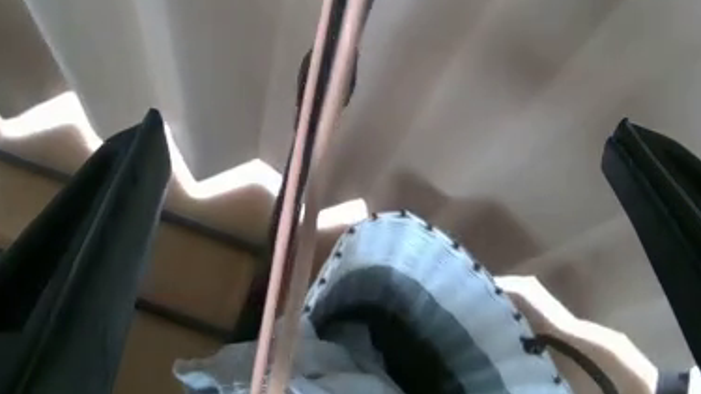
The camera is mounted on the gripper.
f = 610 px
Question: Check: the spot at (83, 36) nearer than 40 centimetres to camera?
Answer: no

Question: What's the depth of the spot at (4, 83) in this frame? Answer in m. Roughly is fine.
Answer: 0.94 metres

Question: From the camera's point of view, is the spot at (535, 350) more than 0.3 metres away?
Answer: yes

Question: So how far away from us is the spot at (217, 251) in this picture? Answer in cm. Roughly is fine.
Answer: 105 centimetres

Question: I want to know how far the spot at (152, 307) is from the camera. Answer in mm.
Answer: 1010 millimetres

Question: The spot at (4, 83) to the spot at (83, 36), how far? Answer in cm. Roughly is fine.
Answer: 27 centimetres

